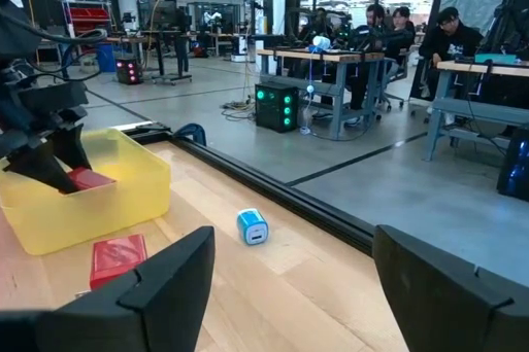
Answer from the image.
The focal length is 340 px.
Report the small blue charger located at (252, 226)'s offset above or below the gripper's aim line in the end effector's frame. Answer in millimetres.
124 down
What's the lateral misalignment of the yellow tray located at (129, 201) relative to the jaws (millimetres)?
187 to the left
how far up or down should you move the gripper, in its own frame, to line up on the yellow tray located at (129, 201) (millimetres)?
115 down
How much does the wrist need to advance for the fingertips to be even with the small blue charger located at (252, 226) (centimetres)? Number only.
24.5
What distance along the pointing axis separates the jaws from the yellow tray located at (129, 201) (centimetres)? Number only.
29.5
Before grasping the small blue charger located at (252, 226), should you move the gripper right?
no
